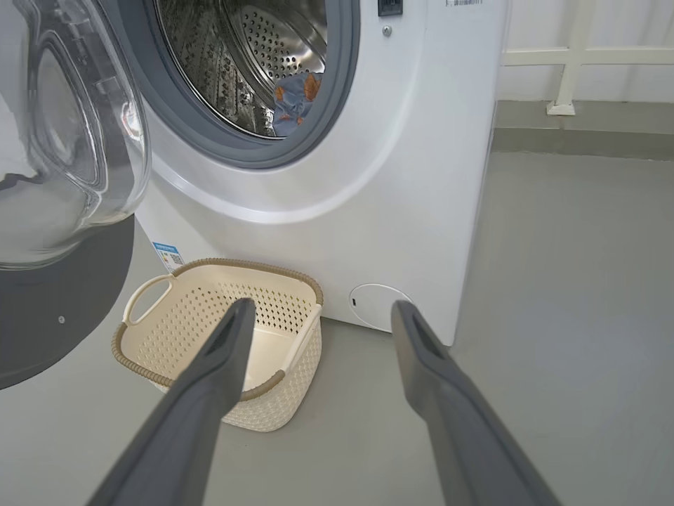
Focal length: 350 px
From where this photo was taken, how far away is the drum at 270,42? Answer in a sentence.
The drum at 270,42 lies at roughly 25.1 inches from the camera.
Could you estimate how far the basket at 277,270 is from the camera? Answer in a sentence.
The estimated depth of the basket at 277,270 from the camera is 20.9 inches.
Tell me how far into the scene the spot at pixel 615,167 sits, measured from the camera. Answer in a sentence.
The range from the camera to the spot at pixel 615,167 is 35.8 inches.
Give the depth of the spot at pixel 550,342 relative to the camera. Answer in a sentence.
As far as I can tell, the spot at pixel 550,342 is 20.7 inches from the camera.
depth from camera for the spot at pixel 349,251
Answer in a sentence.
The spot at pixel 349,251 has a depth from the camera of 18.3 inches.
Need depth of the spot at pixel 209,180 from the camera. Answer in a sentence.
Along the camera's viewing axis, the spot at pixel 209,180 is 19.7 inches out.
How far does the camera sit from the spot at pixel 507,196? Answer in a sentence.
In camera coordinates, the spot at pixel 507,196 has a depth of 33.7 inches.
Can you tell how far the spot at pixel 542,342 is from the camera? Answer in a sentence.
Relative to the camera, the spot at pixel 542,342 sits at a depth of 20.9 inches.
